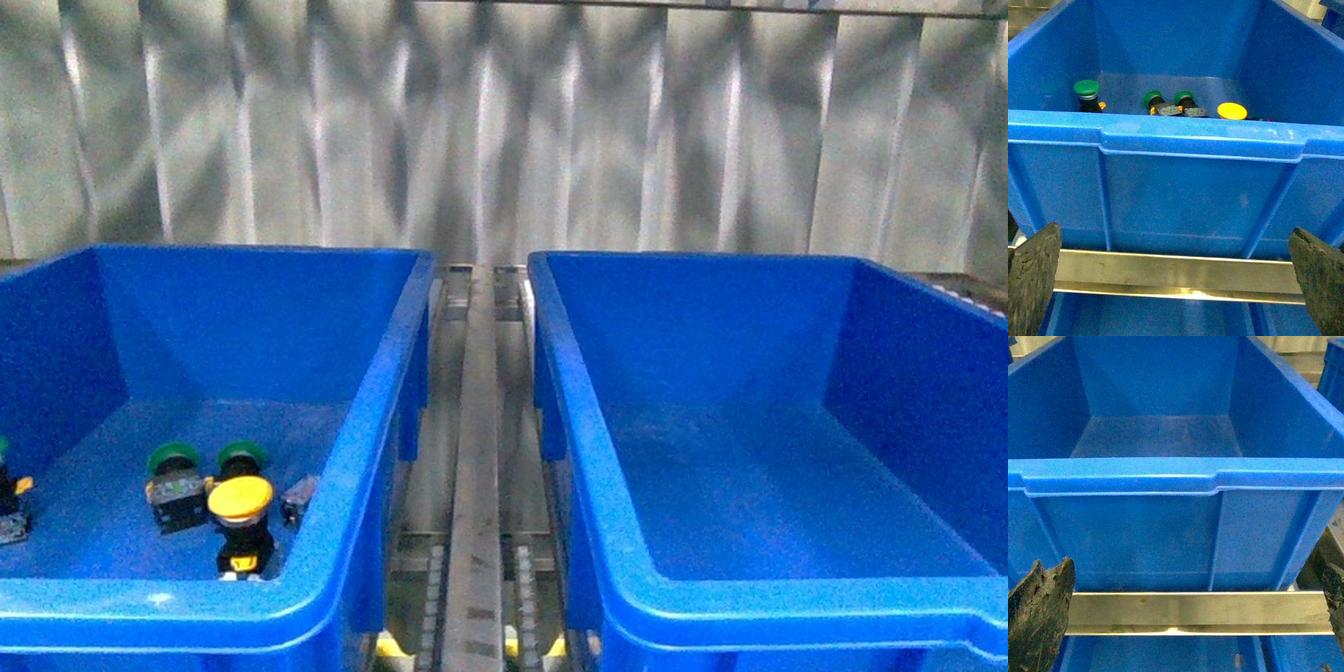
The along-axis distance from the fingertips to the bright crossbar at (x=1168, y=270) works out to 10.4cm.
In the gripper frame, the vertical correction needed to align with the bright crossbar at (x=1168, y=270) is 14.2cm down.
